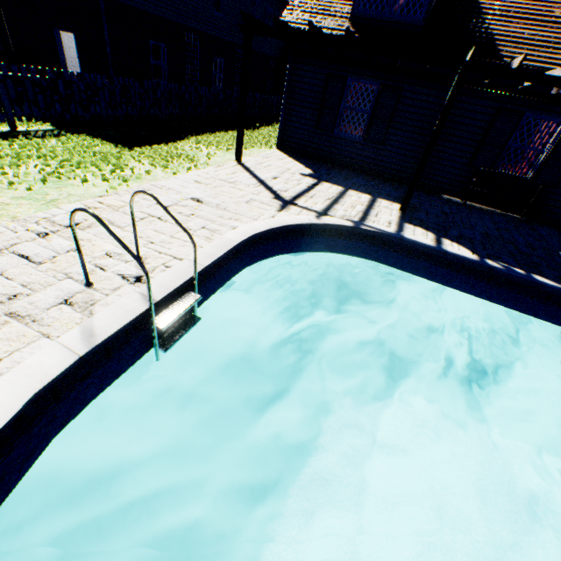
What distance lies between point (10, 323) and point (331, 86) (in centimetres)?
1017

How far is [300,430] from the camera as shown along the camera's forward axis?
4688 millimetres

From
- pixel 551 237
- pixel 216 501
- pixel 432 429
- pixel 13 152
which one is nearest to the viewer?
pixel 216 501

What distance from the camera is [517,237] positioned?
6957mm

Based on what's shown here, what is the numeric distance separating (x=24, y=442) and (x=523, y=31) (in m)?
12.6

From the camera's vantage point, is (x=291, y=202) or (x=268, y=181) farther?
(x=268, y=181)

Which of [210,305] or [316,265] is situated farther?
[316,265]

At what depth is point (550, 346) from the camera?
5473mm

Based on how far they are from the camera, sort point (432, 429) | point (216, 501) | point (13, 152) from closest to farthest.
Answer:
1. point (216, 501)
2. point (432, 429)
3. point (13, 152)

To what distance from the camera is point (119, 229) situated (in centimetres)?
407

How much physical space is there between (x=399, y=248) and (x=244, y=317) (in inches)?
138

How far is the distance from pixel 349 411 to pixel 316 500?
156 centimetres

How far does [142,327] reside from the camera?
2992 millimetres

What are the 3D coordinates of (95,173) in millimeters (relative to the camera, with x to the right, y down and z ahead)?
(-3788, -2204, 5758)

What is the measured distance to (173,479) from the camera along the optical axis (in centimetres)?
385

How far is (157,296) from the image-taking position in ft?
9.89

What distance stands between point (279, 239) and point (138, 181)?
3.26m

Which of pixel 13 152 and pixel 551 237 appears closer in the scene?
pixel 13 152

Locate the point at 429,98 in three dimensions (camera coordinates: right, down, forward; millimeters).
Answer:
(4378, -5360, 8266)

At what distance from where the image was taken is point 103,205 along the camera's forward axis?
4.57 metres

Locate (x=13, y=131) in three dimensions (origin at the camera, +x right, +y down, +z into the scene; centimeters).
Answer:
(-671, -373, 705)

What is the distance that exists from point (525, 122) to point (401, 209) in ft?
15.7

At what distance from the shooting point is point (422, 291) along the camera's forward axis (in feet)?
19.6
